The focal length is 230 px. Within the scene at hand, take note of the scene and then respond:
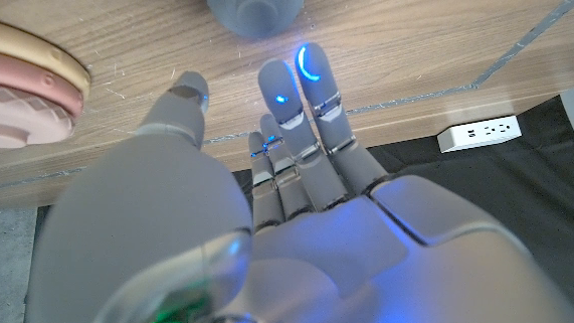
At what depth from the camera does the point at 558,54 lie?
269 mm

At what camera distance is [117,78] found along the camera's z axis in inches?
8.50

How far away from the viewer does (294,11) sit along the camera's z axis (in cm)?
14.3

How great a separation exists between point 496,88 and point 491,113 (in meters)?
0.145

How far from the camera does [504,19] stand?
0.201 metres

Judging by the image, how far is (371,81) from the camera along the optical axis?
0.274m

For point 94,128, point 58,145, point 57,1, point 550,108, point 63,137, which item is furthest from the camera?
point 550,108

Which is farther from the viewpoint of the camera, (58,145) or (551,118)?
(551,118)

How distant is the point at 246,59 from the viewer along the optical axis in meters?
0.212

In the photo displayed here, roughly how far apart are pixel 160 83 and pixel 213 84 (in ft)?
0.165

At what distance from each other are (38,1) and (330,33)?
0.637 ft

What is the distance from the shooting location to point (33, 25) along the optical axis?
0.157 m

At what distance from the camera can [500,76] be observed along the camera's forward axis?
0.306 m

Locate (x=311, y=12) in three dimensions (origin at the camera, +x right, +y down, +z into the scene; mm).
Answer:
(19, -104, 171)

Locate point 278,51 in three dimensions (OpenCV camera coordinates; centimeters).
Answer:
(-0.7, -9.2, 20.6)

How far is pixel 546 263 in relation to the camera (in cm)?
46.4

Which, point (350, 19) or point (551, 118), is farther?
point (551, 118)

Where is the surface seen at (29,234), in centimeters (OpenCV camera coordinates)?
(-86.2, 22.7, 79.0)

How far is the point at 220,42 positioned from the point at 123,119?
18.5cm

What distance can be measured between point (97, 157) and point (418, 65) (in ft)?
1.696

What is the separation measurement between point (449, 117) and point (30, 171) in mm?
802

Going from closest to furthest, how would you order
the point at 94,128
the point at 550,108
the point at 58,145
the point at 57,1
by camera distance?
the point at 57,1 < the point at 94,128 < the point at 58,145 < the point at 550,108

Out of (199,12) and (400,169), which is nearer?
(199,12)
